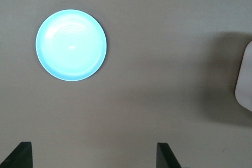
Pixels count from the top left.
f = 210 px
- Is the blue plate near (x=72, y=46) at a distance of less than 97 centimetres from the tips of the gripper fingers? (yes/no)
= yes
